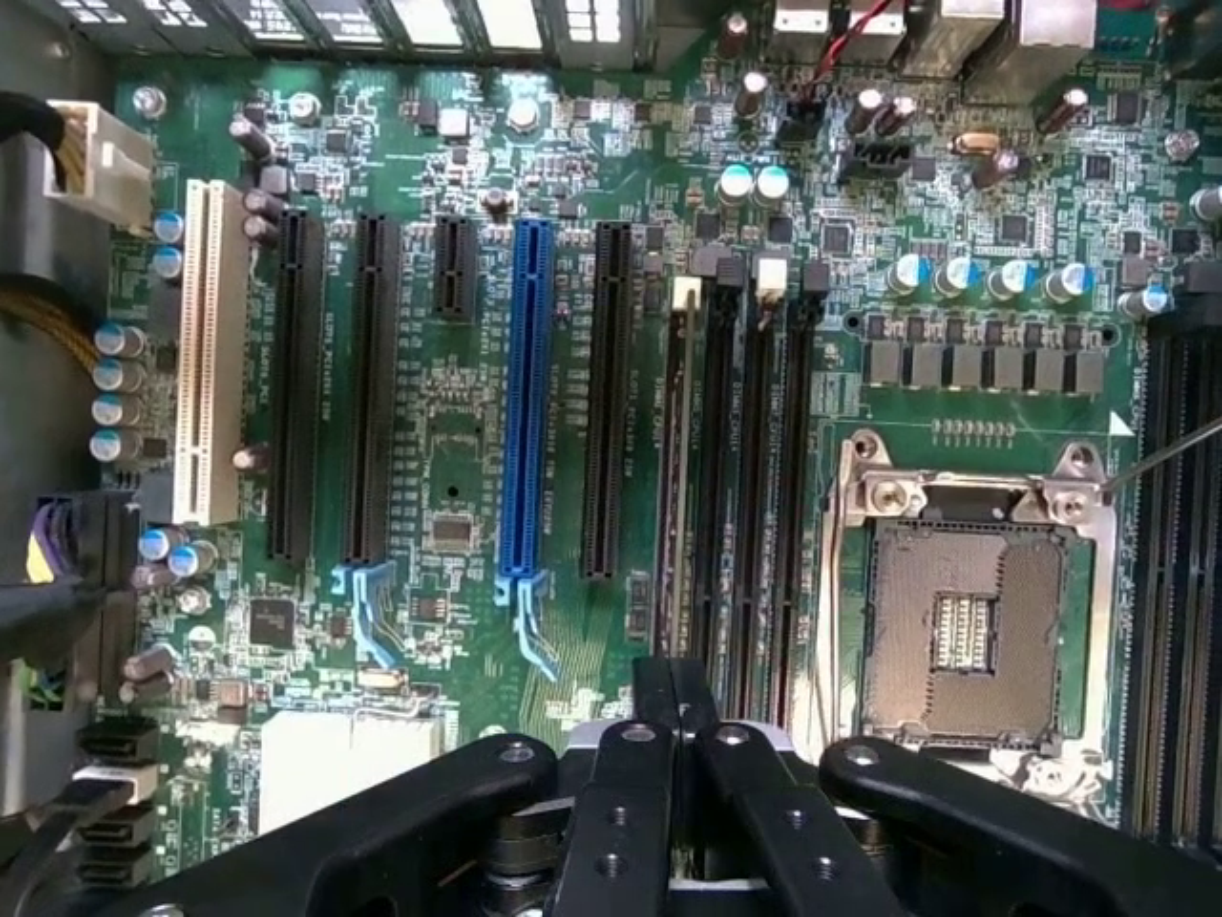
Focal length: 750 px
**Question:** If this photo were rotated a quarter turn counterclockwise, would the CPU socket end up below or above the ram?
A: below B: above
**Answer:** B

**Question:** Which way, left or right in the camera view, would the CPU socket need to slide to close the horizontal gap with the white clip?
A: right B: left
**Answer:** B

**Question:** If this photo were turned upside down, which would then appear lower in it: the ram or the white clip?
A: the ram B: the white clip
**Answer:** B

